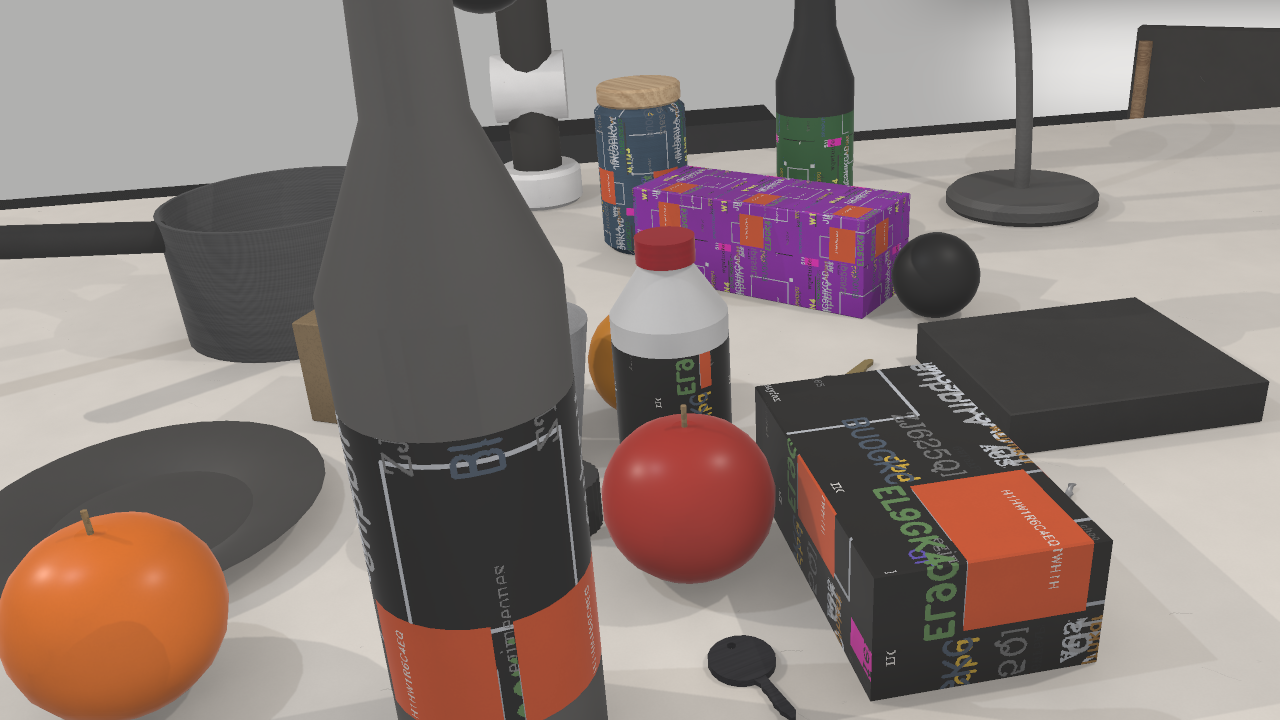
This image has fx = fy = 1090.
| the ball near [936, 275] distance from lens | 72 centimeters |
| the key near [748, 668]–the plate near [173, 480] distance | 35 centimeters |
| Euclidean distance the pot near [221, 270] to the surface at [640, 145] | 33 centimeters |
